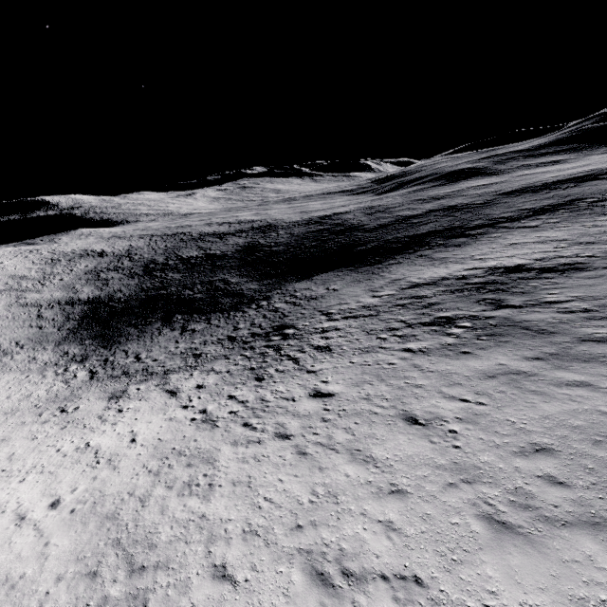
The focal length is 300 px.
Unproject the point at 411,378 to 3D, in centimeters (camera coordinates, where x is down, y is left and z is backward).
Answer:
(341, -486, -1371)

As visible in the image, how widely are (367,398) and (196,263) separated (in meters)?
57.7

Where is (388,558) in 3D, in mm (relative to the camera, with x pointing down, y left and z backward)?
(5536, -1845, -6598)

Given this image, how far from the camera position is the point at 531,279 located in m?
20.7

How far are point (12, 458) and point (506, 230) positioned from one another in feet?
148

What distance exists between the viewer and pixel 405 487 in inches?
326

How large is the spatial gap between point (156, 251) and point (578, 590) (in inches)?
3260

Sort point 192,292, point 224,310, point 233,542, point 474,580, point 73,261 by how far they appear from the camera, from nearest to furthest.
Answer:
point 474,580
point 233,542
point 224,310
point 192,292
point 73,261

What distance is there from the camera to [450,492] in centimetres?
777

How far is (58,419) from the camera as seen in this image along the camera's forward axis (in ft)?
70.7

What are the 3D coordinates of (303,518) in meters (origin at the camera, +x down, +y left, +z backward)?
(5.75, -0.01, -8.12)

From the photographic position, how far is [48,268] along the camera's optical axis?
66.4 meters

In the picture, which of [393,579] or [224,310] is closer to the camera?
[393,579]

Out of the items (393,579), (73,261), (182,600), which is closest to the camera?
(393,579)

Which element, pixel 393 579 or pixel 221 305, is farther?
pixel 221 305

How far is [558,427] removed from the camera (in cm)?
891

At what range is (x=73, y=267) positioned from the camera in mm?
67250

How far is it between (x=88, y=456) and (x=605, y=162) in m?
80.1

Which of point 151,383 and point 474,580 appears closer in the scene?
point 474,580

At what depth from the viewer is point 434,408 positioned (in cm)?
1128

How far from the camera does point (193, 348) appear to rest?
30.7 m

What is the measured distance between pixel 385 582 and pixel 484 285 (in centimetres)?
2116

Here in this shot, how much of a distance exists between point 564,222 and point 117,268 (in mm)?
75430
